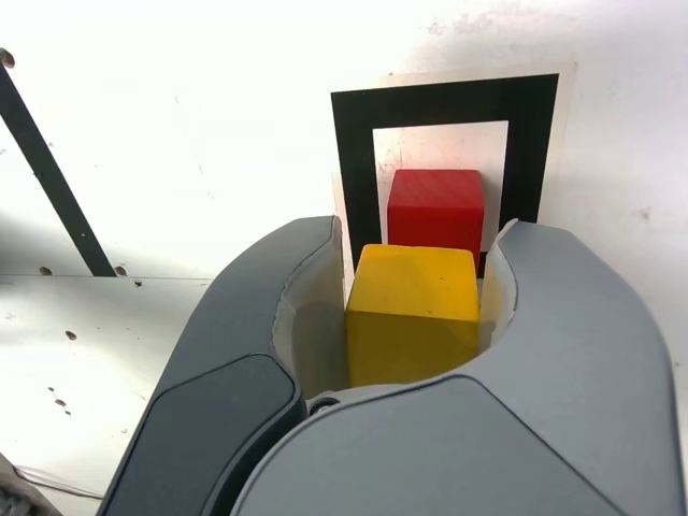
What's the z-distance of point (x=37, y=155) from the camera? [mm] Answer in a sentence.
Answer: Point (x=37, y=155) is at a depth of 245 millimeters.
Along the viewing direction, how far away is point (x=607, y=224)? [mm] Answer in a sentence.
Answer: From the lens, point (x=607, y=224) is about 205 millimeters away.
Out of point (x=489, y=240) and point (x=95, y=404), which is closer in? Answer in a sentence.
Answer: Of point (x=489, y=240) and point (x=95, y=404), nearest the camera position is point (x=489, y=240).
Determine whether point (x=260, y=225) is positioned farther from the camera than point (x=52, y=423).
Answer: no
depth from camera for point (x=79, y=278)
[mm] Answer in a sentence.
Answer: In this image, the depth of point (x=79, y=278) is roughly 300 millimeters.
